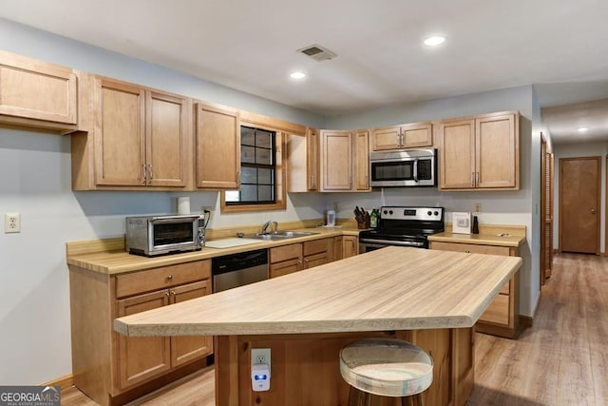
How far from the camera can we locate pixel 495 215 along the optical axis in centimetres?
389

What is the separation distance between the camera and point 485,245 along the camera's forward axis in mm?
3348

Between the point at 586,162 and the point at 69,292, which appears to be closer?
the point at 69,292

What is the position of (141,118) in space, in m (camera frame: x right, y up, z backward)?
(-1.17, 0.61, -2.65)

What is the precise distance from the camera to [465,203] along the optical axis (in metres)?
4.08

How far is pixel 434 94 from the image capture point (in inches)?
158

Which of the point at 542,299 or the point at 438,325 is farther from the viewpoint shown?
the point at 542,299

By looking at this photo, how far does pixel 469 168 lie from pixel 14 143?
12.3 feet

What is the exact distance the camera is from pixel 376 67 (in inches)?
124

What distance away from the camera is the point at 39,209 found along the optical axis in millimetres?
2432

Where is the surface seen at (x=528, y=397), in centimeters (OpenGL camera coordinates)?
(145, -126, -239)

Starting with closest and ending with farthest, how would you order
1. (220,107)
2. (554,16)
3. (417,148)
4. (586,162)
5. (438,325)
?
1. (438,325)
2. (554,16)
3. (220,107)
4. (417,148)
5. (586,162)

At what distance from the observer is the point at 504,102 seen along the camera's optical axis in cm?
379

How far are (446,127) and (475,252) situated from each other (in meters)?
1.32

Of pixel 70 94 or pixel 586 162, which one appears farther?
pixel 586 162

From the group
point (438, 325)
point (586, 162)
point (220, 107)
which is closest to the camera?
point (438, 325)

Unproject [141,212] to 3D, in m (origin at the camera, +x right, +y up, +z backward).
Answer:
(-1.31, -0.08, -2.97)

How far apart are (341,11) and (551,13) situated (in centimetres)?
126

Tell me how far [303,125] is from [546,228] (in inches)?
158

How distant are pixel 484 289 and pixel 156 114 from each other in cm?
243

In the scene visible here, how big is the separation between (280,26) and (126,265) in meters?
1.79

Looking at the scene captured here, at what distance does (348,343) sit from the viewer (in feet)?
4.91

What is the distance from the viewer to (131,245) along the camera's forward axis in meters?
2.72
